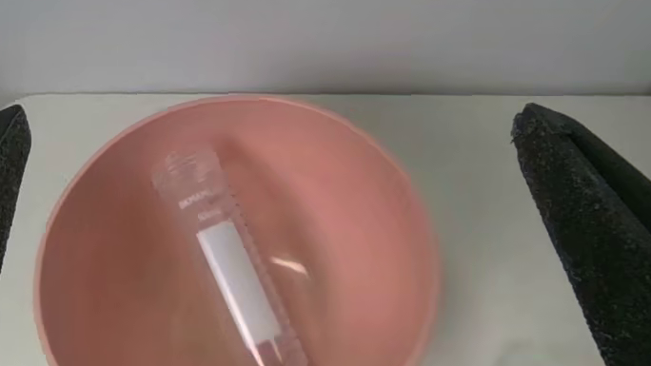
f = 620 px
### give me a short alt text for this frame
Wrist camera view of a pink bowl holding a clear plastic item with a white strip.

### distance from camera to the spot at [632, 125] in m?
0.352

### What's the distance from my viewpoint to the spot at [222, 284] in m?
0.252

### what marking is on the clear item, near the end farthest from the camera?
small white lettering

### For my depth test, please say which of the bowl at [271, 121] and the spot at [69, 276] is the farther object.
bowl at [271, 121]

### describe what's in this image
A clear plastic item with a white strip on it lies in a pink bowl on a pale surface, with dark gripper fingers at the sides of the view.

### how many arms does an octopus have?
eight

